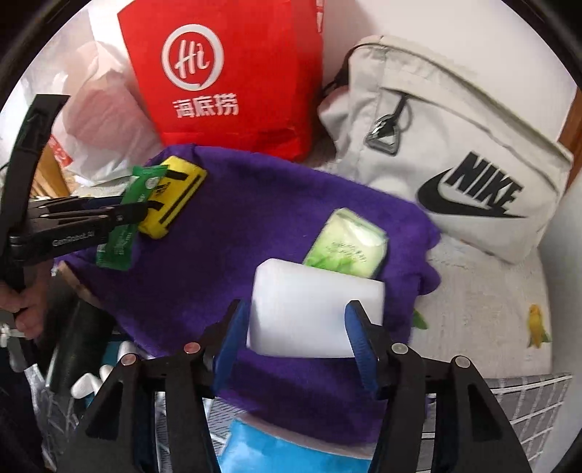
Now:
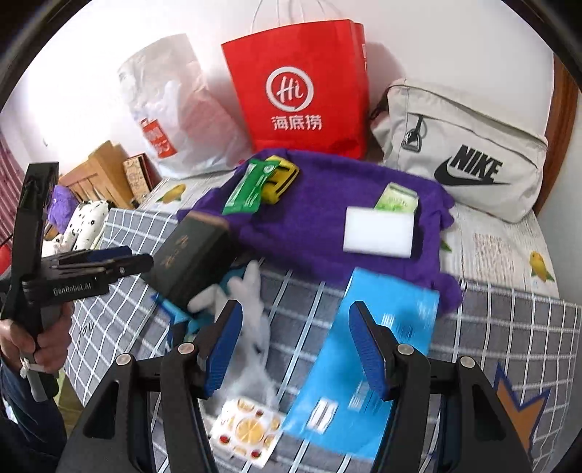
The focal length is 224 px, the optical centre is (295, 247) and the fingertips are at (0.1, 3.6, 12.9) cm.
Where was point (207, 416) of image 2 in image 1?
out of view
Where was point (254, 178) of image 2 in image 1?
[131, 201]
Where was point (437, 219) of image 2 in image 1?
[414, 283]
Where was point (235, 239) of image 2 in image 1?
[101, 308]
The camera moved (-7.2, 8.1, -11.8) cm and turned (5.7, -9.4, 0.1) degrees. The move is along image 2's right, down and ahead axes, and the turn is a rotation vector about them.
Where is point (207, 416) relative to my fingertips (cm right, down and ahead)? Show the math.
Same point in image 1: out of view, so can't triangulate
Depth by eye ≈ 16.5 cm
Right of the camera ≈ -8.8 cm
Down from the camera ≈ 16.9 cm
From the fingertips = (right, down, depth) - fingertips = (-8.8, 16.9, 16.5) - (0.1, 3.6, 12.9) = (-8.9, 13.3, 3.6) cm
Between the fingers? no
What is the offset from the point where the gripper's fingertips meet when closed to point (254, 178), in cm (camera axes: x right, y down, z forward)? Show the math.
Same point in image 1: (131, 201)
Lens distortion: too large to triangulate
Depth by eye ≈ 33.2 cm
Right of the camera ≈ -6.4 cm
Down from the camera ≈ -10.8 cm
From the fingertips = (right, down, depth) - fingertips = (-6.4, -10.8, 33.2) - (0.1, 3.6, 12.9) = (-6.5, -14.4, 20.3) cm
Between the fingers? no
